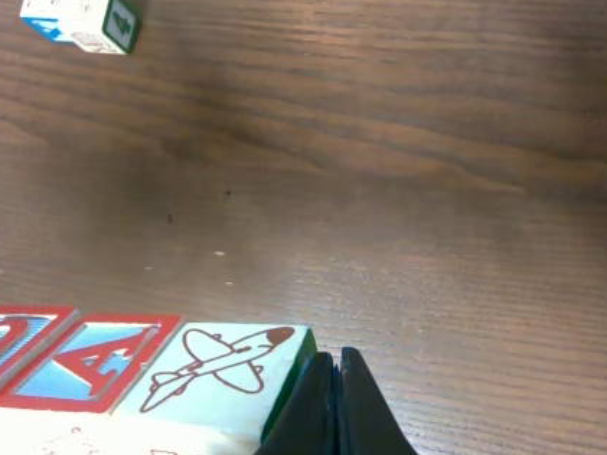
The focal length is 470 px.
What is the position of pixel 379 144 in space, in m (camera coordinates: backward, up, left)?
(-0.259, 0.046, -0.043)

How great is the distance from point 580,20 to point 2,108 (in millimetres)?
361

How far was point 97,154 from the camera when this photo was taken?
296mm

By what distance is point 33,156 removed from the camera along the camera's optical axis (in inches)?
12.04

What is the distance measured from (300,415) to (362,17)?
0.843 feet

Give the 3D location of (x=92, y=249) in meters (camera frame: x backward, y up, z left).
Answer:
(-0.287, -0.013, 0.126)

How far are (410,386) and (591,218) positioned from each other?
126mm

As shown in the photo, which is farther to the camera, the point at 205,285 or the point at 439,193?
the point at 205,285

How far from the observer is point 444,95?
0.837ft

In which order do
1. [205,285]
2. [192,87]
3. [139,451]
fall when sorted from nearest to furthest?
[139,451] → [205,285] → [192,87]

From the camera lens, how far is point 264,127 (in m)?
0.28

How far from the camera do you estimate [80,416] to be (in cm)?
8.7

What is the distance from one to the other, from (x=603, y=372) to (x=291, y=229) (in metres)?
0.17

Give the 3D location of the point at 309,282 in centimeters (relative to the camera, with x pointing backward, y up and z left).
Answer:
(-25.6, -3.0, -0.4)

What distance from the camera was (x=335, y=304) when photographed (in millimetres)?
251

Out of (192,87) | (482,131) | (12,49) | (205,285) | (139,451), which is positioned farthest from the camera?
(12,49)

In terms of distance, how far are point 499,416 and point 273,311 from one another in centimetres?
12.6

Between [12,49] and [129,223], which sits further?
[12,49]

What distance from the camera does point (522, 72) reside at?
248 mm

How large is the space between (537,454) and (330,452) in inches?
8.07

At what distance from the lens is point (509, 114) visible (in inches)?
9.70

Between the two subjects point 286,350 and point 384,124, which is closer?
point 286,350

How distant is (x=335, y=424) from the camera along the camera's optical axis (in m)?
0.07
